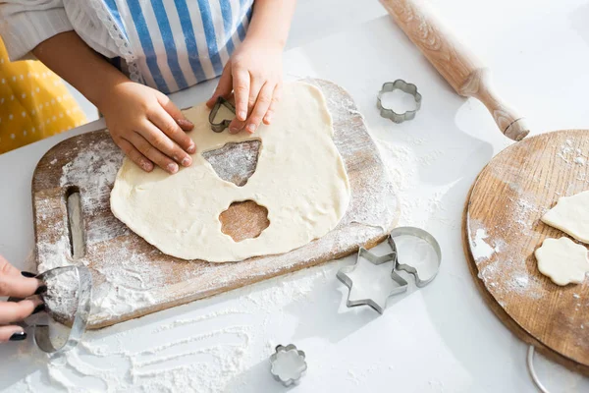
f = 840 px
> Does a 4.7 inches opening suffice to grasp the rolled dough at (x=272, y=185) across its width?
no
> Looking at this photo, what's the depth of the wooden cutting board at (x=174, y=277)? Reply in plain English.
The camera is 35.5 inches from the wooden cutting board at (x=174, y=277).
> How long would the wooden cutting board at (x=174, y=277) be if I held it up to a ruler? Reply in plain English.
It measures roughly 15.7 inches.
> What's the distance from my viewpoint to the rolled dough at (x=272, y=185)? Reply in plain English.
About 37.5 inches.
